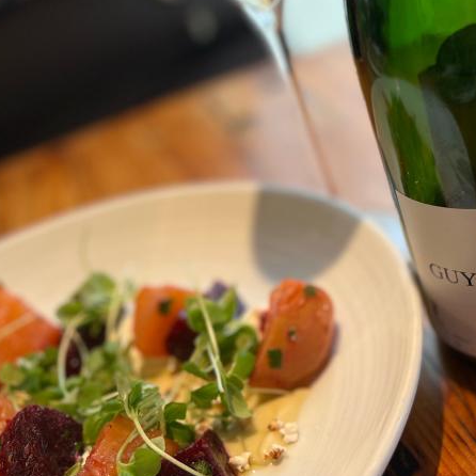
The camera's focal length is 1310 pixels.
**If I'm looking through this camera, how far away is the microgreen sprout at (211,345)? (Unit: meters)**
Measured from the camera, the microgreen sprout at (211,345) is 0.522 meters away.

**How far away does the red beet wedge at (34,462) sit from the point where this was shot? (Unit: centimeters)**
From the lens, the red beet wedge at (34,462) is about 47.0 centimeters away.

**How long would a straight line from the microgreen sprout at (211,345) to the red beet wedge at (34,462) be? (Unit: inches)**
A straight line from the microgreen sprout at (211,345) to the red beet wedge at (34,462) would be 3.3 inches long.

